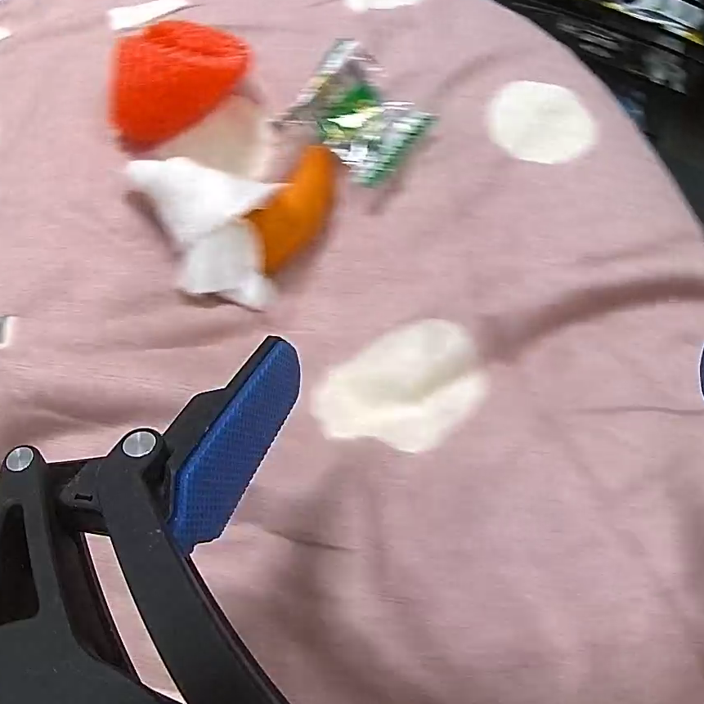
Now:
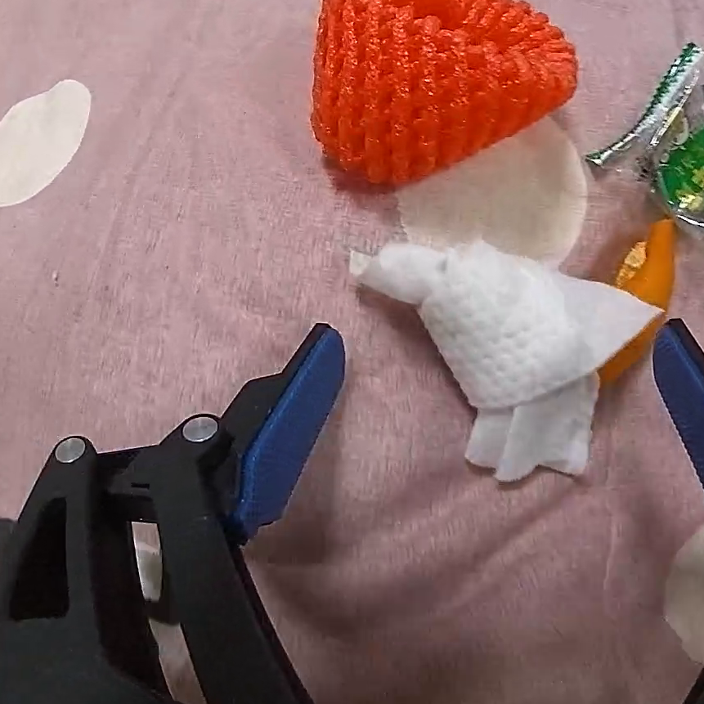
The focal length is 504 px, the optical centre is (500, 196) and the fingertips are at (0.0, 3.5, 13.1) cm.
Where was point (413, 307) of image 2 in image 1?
[143, 193]
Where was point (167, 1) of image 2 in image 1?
[42, 71]
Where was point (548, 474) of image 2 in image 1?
[234, 306]
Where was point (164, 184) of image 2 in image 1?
[35, 164]
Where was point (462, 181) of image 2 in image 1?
[189, 139]
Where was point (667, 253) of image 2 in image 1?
[316, 167]
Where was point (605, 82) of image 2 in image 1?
[290, 76]
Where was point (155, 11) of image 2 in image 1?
[34, 78]
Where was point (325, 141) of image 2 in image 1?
[113, 122]
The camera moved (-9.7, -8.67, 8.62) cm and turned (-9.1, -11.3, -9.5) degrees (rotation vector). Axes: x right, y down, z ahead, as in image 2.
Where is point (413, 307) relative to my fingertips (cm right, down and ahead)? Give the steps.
Same point in image 1: (143, 193)
Lens distortion: noticeable, but triangulation still works here
Corrected for the turn = (143, 193) rotated by (9.1, 11.3, 9.5) degrees = (281, 71)
Disparity in y = 71 - 307 = -236 px
Pixels from centre = 71 - 196 = -125 px
Depth = (focal length × move down - pixels from centre × move ahead) / disparity = (504 × (-8.67) - (-125) × 8.62) / (-236) = (-4369.68 - (-1077.5)) / (-236) = -3292.18 / (-236) = 13.9 cm
Right of the camera = (x - centre x) × depth / focal length = (413 - 500) × 13.9 / 504 = -2.4 cm
Down from the camera = (y - centre y) × depth / focal length = (307 - 196) × 13.9 / 504 = 3.1 cm
From the fingertips = (right, down, depth) - fingertips = (-2.4, 3.1, 13.9) - (0.0, 3.5, 13.1) = (-2.4, -0.4, 0.8) cm
Between the fingers? maybe
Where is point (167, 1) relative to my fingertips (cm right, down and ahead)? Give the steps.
Same point in image 1: (42, 71)
Lens distortion: too large to triangulate
Depth ≈ 19.0 cm
Right of the camera ≈ -16.1 cm
Down from the camera ≈ -9.4 cm
From the fingertips = (right, down, depth) - fingertips = (-16.1, -9.4, 19.0) - (0.0, 3.5, 13.1) = (-16.1, -12.9, 5.9) cm
Between the fingers? no
